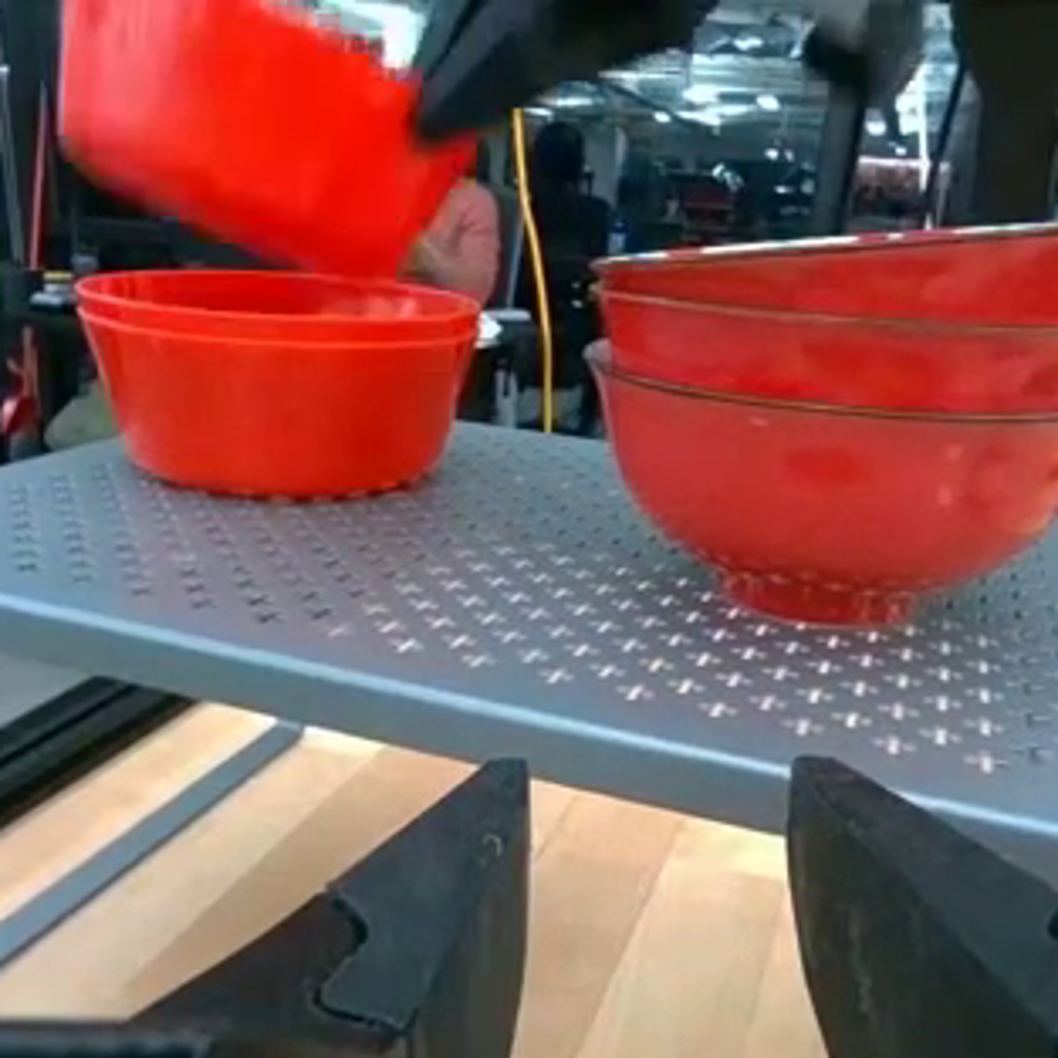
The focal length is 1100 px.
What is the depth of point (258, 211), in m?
0.306
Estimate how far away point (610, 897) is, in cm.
40.3
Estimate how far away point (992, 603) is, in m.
0.279
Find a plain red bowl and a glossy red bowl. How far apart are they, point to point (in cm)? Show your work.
Plain red bowl: pixel (846, 508), depth ≈ 21.8 cm
Glossy red bowl: pixel (231, 106), depth ≈ 29.1 cm
Gap in the image plane ≈ 18.6 cm
Depth gap = 29.1 − 21.8 = 7.3 cm
Distance = √(gap in the image plane² + depth gap²) = √(18.6² + 7.3²) = 20.0 cm
